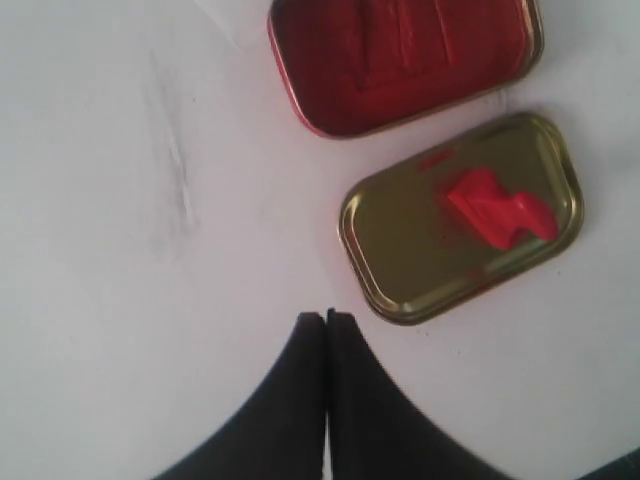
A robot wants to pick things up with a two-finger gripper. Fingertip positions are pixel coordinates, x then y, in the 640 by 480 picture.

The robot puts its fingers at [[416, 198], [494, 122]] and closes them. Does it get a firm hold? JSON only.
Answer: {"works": false, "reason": "misses"}

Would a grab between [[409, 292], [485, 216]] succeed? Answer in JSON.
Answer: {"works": false, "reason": "finger_hits_object"}

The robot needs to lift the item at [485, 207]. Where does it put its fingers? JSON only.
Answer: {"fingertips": [[478, 235], [528, 188]]}

